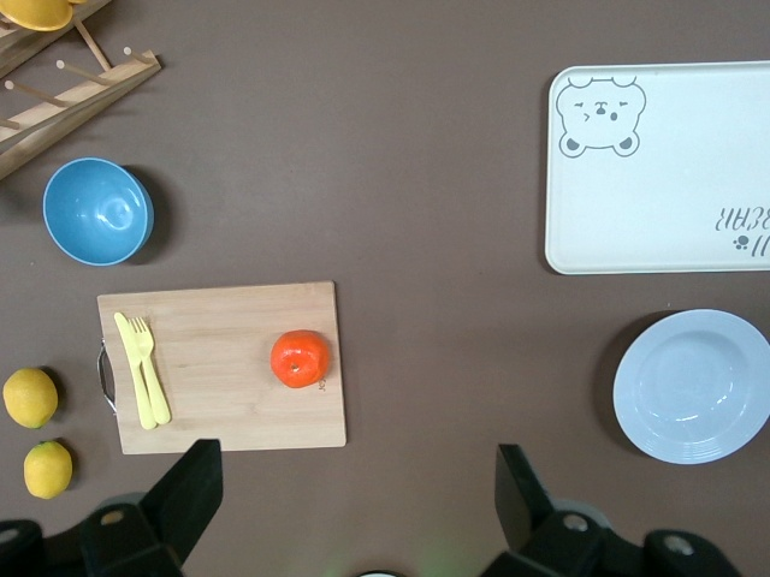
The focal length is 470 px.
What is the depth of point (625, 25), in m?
0.59
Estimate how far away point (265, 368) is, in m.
0.65
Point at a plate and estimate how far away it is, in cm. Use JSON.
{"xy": [691, 396], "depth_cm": 65.5}
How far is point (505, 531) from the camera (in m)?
0.14
